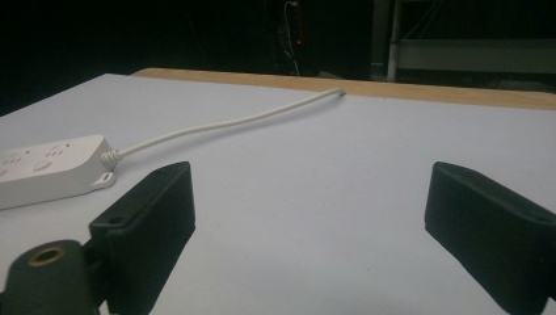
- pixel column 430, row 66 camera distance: 153 centimetres.
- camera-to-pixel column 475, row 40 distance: 144 centimetres.
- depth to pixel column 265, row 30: 155 centimetres.
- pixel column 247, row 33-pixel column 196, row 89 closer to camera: Pixel column 196, row 89.
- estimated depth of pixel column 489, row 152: 26 centimetres.
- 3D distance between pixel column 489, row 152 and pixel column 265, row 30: 149 centimetres.
